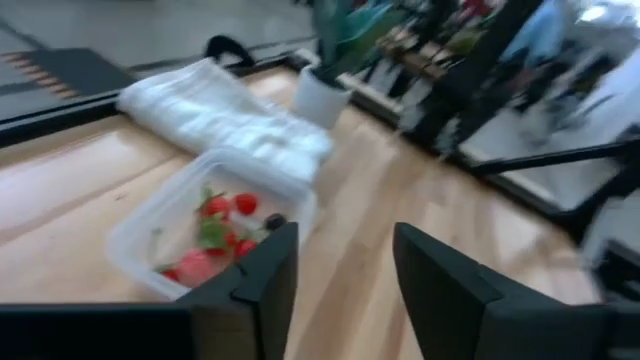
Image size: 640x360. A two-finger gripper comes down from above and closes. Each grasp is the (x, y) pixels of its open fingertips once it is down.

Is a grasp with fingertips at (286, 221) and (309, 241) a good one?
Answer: No

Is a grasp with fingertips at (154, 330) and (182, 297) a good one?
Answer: Yes

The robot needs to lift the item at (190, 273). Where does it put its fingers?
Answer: [[121, 216], [191, 228]]

